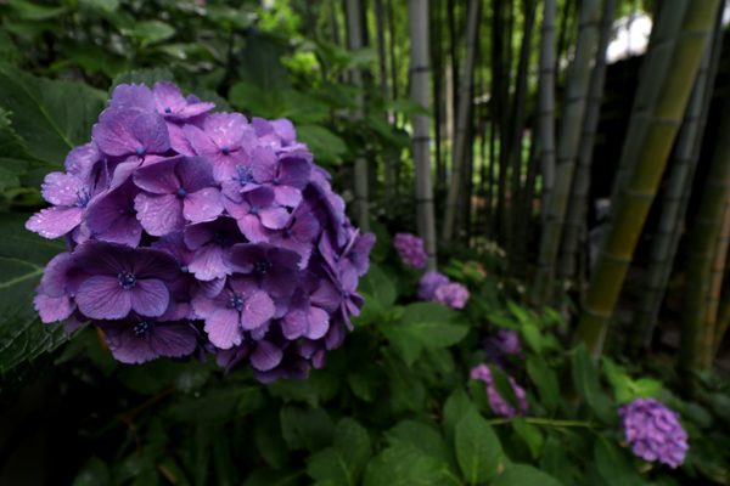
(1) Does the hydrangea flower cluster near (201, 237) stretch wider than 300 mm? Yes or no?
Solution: no
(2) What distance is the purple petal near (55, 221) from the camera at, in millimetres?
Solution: 206 mm
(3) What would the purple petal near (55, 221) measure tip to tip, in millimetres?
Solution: 26 mm
